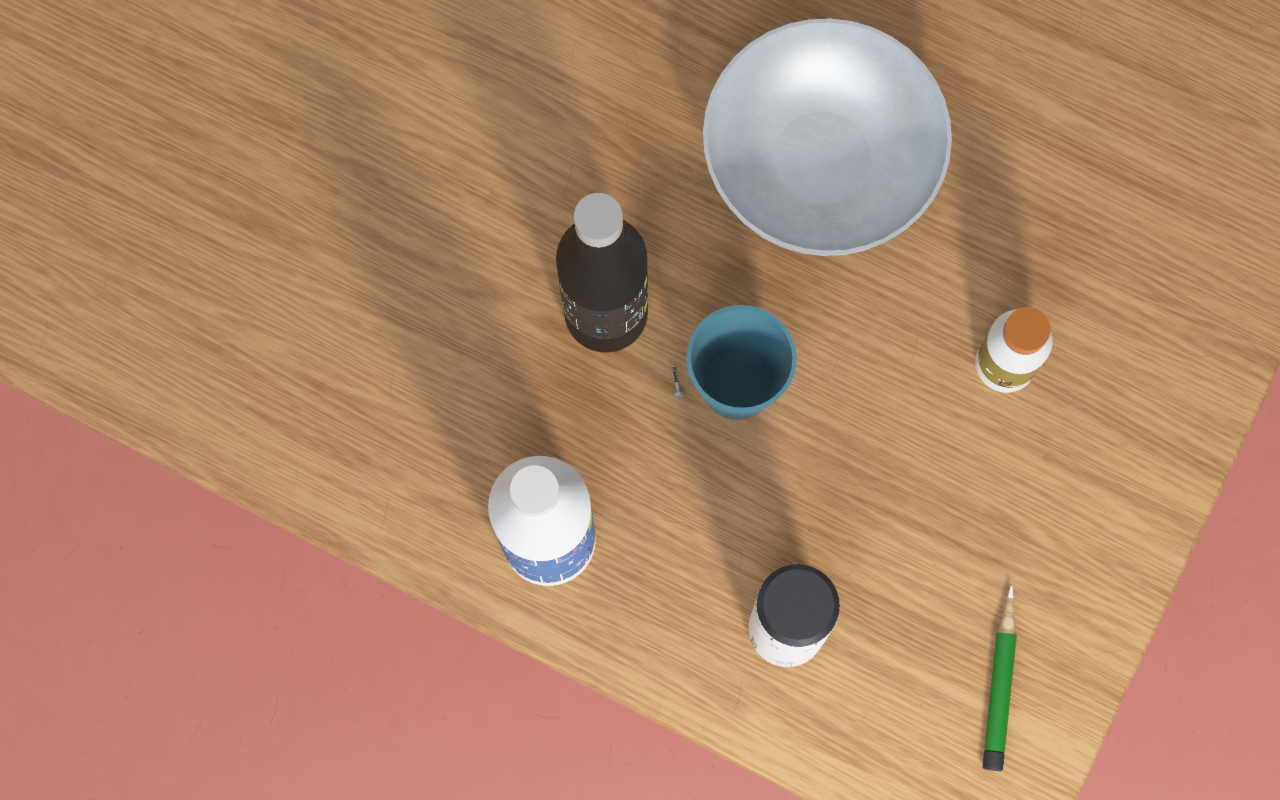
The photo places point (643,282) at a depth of 1.5 m.
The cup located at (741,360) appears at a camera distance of 1.6 m.
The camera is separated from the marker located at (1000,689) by 1.5 m.
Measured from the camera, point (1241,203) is 1.6 m away.
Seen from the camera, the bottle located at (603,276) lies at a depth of 1.4 m.
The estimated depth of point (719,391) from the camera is 1.6 m.
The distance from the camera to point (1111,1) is 1.7 m.
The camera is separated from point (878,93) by 1.6 m.
